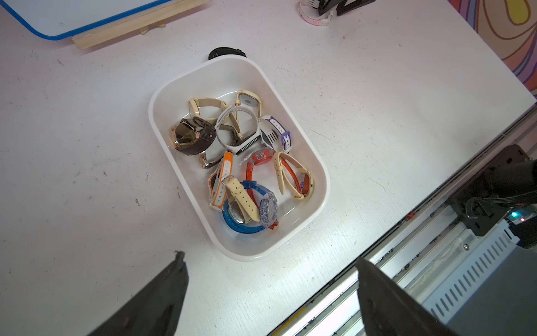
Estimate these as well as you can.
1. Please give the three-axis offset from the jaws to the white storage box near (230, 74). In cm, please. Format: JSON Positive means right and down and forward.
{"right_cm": -6, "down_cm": -7, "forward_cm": 26}
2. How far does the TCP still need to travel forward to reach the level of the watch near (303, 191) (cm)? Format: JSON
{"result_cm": 17}
